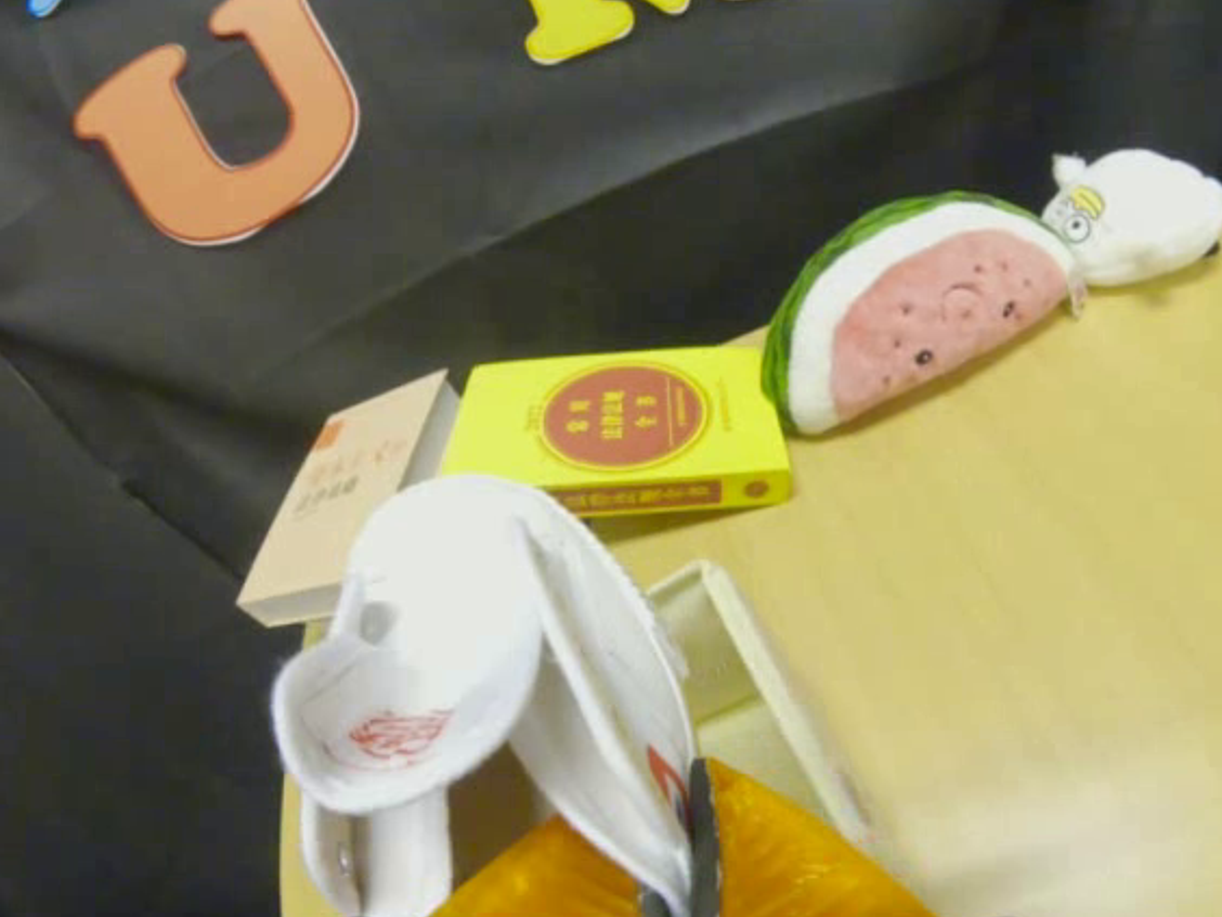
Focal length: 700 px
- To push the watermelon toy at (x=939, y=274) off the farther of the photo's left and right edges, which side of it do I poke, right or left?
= right
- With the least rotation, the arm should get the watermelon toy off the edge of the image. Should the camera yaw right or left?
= left
